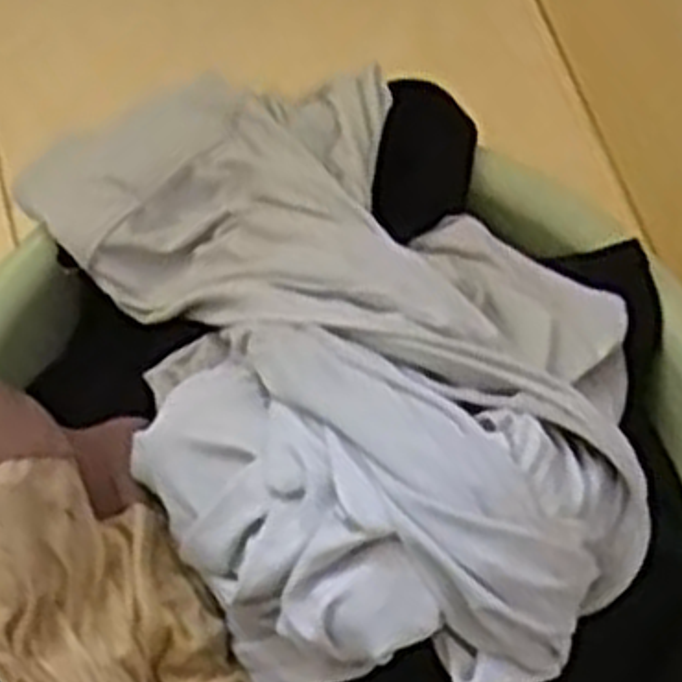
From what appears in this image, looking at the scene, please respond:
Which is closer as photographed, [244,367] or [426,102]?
[244,367]

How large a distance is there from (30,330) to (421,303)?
0.167 meters

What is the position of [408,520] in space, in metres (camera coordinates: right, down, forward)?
(0.019, 0.050, 0.382)

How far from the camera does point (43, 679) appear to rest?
1.407ft

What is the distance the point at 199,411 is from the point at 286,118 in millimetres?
155

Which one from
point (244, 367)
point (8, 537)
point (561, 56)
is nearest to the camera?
point (8, 537)

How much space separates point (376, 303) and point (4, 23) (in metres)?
0.367

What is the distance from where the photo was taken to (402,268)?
0.479 meters

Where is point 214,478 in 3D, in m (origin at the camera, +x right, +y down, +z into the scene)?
(-0.039, 0.043, 0.425)

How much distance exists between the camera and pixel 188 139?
55.0 centimetres

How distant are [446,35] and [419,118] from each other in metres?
0.210

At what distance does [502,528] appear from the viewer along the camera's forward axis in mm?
382

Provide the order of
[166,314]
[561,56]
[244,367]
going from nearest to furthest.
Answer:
[244,367] → [166,314] → [561,56]

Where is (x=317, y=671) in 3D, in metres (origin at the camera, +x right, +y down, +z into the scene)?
(-0.007, 0.102, 0.420)

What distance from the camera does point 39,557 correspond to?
1.403ft

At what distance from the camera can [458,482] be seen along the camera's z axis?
0.384 meters

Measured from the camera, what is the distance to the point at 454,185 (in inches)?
21.68

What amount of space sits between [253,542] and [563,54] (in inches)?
15.82

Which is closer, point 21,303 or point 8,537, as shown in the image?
point 8,537

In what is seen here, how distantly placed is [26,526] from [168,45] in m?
0.387

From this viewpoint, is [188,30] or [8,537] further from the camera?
[188,30]

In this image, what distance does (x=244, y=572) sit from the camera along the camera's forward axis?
410 millimetres

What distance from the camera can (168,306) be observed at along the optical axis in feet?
1.722
